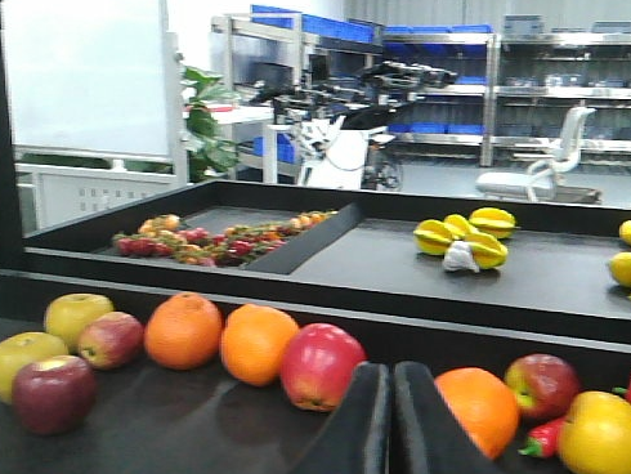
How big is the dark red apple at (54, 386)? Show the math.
Actual span ≈ 7.7 cm
Endpoints: (54, 357), (54, 433)
Span in the image = 433 − 357 = 76 px
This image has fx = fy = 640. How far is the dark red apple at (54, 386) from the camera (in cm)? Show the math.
Depth = focal length × actual span ÷ span in the image = 640 × 7.7 ÷ 76 = 64.8 cm
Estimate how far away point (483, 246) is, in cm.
120.2
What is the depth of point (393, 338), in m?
0.791
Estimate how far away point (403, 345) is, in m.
0.791
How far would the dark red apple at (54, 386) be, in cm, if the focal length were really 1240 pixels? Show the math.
Depth = focal length × actual span ÷ span in the image = 1240 × 7.7 ÷ 76 = 125.6 cm
